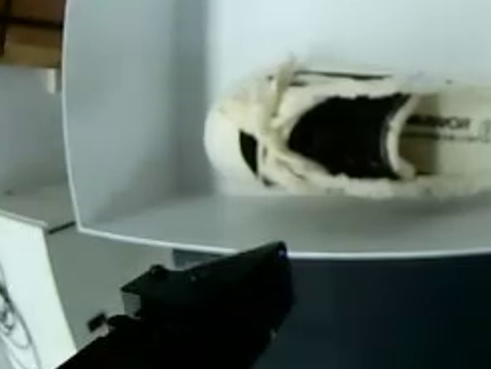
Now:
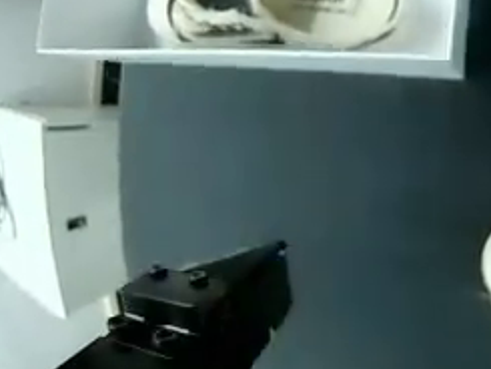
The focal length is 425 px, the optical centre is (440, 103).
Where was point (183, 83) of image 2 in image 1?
hidden
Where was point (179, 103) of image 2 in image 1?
hidden
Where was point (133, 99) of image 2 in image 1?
hidden
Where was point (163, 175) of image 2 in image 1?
hidden
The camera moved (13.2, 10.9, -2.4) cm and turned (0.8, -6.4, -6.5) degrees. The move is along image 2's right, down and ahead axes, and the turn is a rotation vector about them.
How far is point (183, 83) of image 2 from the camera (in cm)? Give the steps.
Match in image 1: hidden, so can't triangulate
Depth ≈ 38.0 cm
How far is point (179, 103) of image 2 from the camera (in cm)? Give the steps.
Match in image 1: hidden, so can't triangulate
Depth ≈ 38.0 cm
